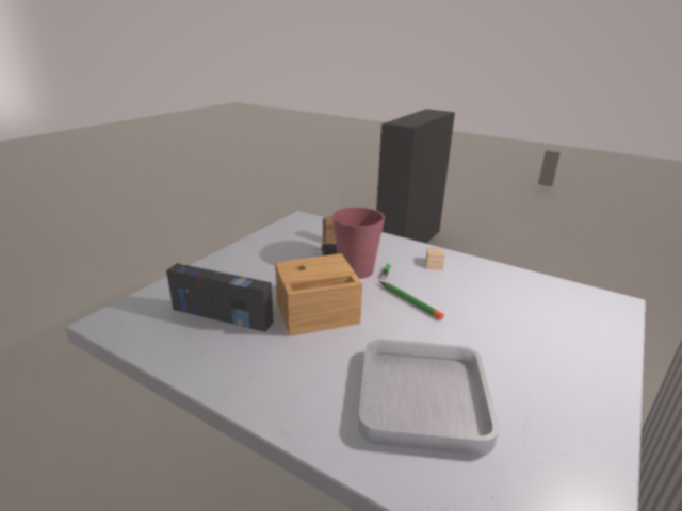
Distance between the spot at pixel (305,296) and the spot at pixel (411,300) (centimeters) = 19.2
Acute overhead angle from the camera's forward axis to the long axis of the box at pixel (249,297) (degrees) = 71
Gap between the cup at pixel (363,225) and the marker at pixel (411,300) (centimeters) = 2.7
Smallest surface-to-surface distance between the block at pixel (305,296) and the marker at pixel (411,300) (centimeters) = 7.1
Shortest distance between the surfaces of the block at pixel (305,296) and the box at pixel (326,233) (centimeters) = 18.4
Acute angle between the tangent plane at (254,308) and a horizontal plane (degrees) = 90
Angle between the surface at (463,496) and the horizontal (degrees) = 0
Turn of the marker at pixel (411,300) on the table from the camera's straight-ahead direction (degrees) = 41
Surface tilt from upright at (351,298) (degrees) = 0
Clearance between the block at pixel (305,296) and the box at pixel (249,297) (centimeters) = 1.6
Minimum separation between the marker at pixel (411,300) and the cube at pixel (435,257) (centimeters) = 10.3
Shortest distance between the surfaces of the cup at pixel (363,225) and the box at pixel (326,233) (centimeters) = 8.4
